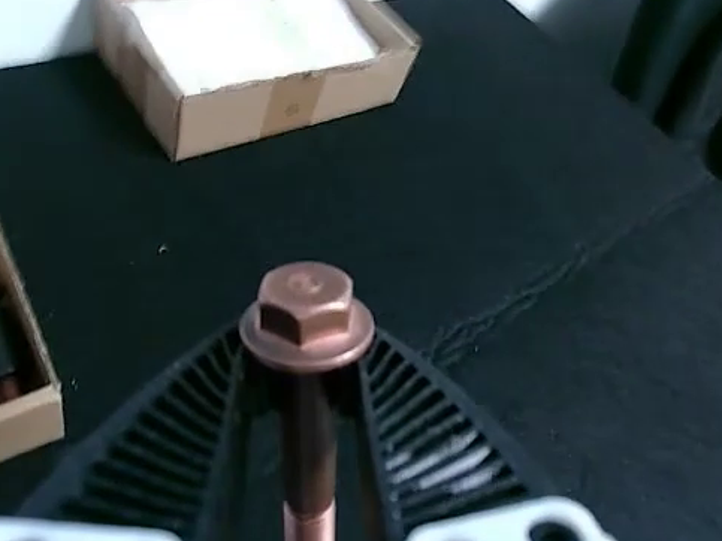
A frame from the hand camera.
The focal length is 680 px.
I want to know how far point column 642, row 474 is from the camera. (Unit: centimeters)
In camera coordinates, point column 642, row 474 has a depth of 36.1 centimeters.
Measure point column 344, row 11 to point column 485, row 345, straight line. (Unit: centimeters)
A straight line from point column 344, row 11 to point column 485, row 345 would be 24.1 centimeters long.
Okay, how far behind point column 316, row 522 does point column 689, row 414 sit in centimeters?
With point column 316, row 522 set to zero depth, point column 689, row 414 sits at 25.8 centimeters.
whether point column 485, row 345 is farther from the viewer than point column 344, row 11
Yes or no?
no
